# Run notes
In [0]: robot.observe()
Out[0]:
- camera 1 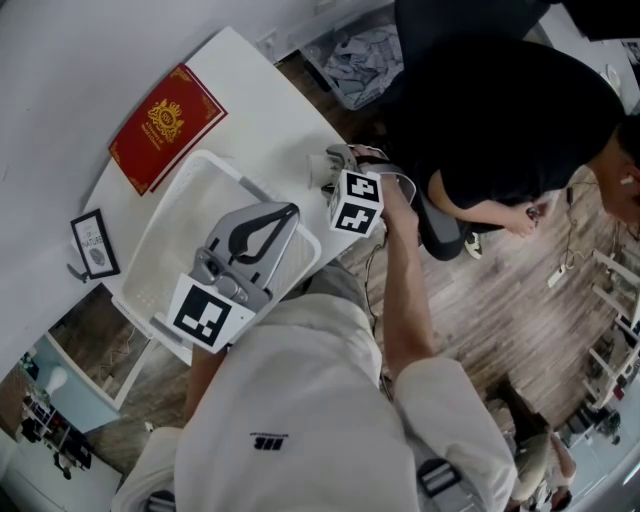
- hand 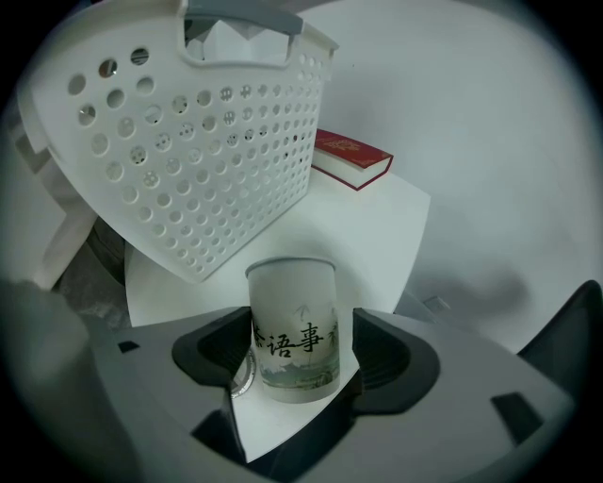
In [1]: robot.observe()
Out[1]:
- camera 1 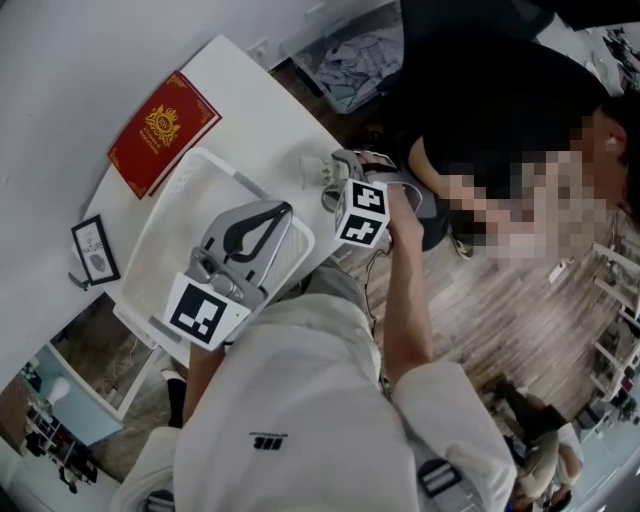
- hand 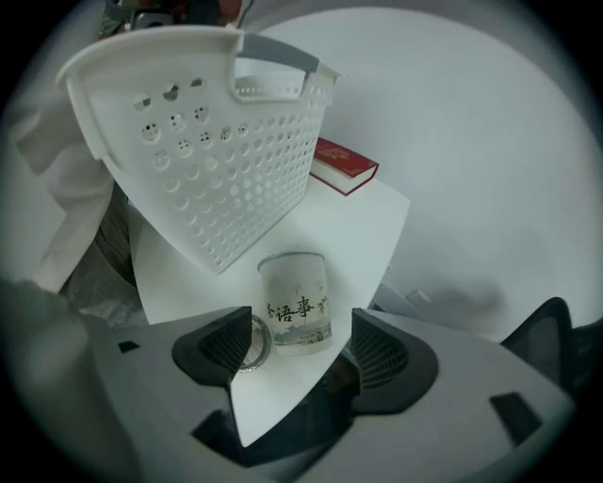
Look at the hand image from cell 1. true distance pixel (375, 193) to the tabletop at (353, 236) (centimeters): 19.0
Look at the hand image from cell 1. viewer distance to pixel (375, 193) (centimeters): 35.0
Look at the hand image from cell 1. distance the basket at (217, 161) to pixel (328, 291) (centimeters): 18.2
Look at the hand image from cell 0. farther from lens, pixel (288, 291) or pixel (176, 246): pixel (176, 246)
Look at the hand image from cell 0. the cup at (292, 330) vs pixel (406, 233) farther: pixel (406, 233)
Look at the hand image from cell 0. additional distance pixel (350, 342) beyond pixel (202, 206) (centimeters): 2.3
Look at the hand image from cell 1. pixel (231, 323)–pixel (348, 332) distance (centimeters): 14.5
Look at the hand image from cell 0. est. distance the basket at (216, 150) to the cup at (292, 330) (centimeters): 12.0
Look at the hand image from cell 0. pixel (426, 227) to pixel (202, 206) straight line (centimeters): 61.0
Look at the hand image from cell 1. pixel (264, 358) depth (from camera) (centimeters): 12.3
